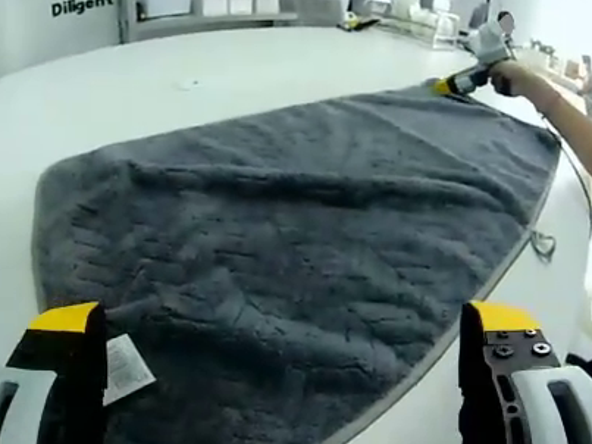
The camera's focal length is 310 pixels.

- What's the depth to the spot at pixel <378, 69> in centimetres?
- 64.2 centimetres
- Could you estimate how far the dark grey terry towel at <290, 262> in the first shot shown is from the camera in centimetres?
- 19.5 centimetres
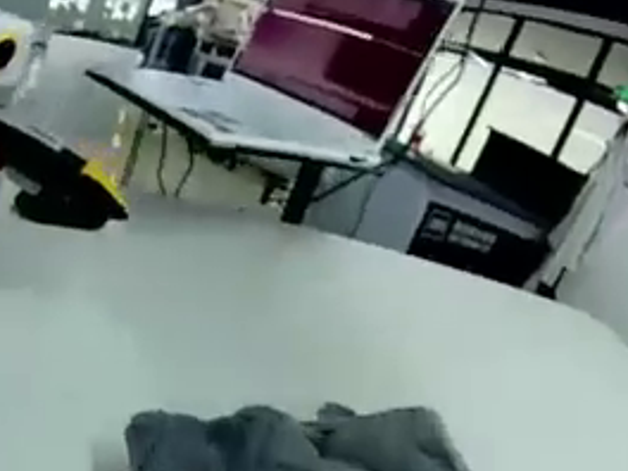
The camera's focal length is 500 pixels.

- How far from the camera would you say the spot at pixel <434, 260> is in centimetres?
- 243.2 centimetres
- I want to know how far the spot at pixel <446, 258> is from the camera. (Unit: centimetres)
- 245.5 centimetres
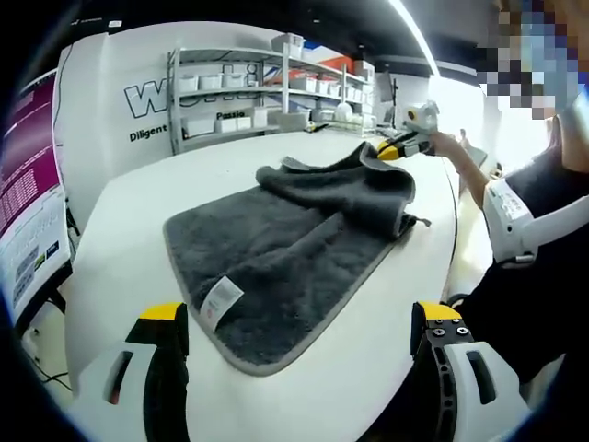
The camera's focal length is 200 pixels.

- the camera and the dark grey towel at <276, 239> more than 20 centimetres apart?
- yes
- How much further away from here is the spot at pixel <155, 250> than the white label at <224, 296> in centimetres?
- 8.0 centimetres
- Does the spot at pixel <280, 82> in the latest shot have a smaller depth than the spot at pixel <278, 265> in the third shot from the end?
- no
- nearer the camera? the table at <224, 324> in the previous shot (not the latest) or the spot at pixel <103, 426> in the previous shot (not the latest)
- the spot at pixel <103, 426> in the previous shot (not the latest)
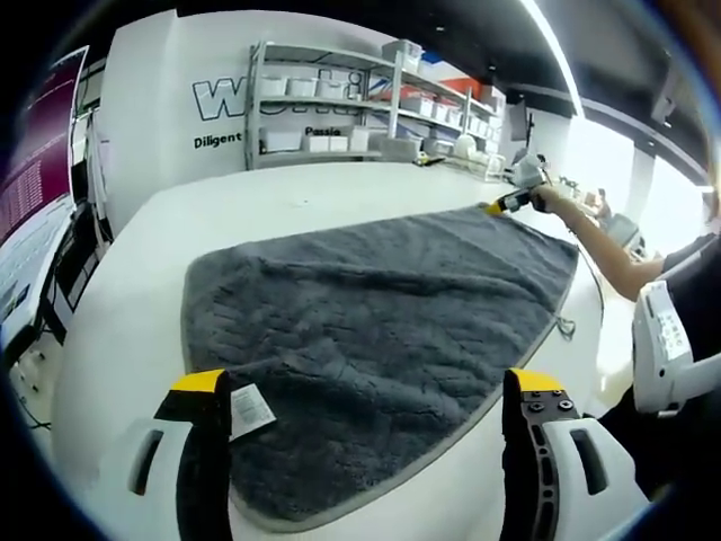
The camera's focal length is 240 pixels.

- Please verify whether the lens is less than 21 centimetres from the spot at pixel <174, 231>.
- no
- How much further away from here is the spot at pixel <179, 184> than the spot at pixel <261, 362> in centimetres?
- 165.7 centimetres
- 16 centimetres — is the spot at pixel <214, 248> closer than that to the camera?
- no
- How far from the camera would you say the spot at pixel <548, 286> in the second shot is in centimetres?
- 251.9 centimetres
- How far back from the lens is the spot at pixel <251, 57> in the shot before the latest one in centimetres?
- 207.1 centimetres
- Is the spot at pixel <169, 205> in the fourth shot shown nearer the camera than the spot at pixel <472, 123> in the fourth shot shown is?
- yes
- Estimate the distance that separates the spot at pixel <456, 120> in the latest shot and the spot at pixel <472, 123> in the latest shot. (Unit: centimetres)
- 46.0 centimetres
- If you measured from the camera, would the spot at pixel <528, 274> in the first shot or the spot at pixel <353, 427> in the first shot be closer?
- the spot at pixel <353, 427> in the first shot
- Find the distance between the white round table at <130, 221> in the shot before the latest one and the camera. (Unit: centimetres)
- 31.6 centimetres
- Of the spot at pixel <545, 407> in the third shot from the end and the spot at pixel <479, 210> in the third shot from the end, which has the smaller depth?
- the spot at pixel <545, 407> in the third shot from the end
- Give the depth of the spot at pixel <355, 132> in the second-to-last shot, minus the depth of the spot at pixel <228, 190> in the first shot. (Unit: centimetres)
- 108.6 centimetres
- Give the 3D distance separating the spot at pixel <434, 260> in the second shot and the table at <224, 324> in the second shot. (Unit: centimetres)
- 214.4 centimetres
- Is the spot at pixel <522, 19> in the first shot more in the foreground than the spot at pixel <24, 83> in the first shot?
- no
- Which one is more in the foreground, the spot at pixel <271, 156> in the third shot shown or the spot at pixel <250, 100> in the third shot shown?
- the spot at pixel <271, 156> in the third shot shown
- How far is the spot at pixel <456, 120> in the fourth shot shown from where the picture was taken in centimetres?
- 302.2 centimetres
